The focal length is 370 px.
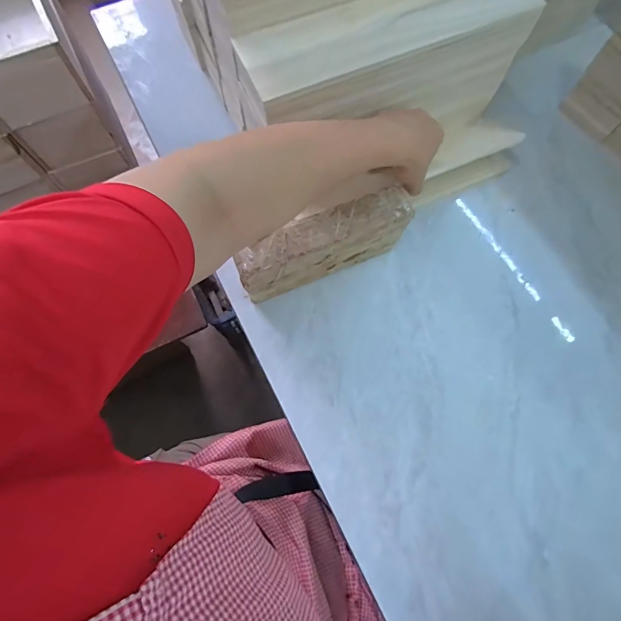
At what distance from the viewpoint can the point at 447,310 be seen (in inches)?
19.16

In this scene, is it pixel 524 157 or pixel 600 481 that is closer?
pixel 600 481

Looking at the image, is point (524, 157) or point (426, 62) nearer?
point (426, 62)

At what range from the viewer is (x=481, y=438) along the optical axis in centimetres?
44.4

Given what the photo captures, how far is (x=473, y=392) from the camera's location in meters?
0.459

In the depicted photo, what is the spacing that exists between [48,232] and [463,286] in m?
0.465

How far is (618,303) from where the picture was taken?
1.625ft

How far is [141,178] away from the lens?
21.4 cm

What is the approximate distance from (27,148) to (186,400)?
756 millimetres

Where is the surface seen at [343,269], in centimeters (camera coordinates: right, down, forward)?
(4.5, -5.6, 49.7)

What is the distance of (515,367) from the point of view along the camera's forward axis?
469 mm

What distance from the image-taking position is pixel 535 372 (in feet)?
1.529

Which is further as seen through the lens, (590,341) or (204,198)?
(590,341)

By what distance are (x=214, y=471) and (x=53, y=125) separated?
53.5cm

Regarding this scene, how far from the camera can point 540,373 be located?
46.6 centimetres

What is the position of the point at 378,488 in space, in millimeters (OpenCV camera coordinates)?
(78, 205, 426)

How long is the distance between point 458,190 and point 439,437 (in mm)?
343

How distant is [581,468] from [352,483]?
0.273 m

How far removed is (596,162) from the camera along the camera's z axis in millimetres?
562

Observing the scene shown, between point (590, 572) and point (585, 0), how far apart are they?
2.742ft

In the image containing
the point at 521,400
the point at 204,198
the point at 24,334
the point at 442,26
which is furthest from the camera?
the point at 521,400

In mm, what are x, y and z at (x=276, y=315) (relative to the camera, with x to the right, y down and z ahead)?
(-44, 6, 483)

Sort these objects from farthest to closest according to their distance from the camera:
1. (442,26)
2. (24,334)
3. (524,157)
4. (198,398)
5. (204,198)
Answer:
(198,398) → (524,157) → (442,26) → (204,198) → (24,334)
